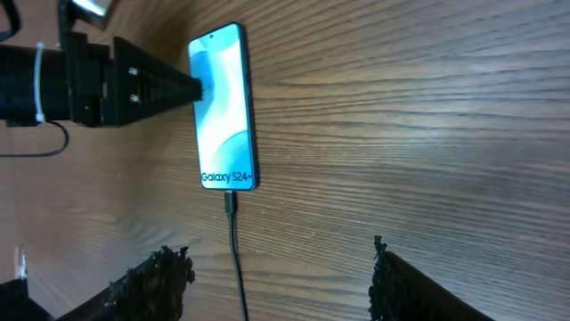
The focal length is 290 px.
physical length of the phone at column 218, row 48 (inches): 6.1
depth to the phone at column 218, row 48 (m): 0.277
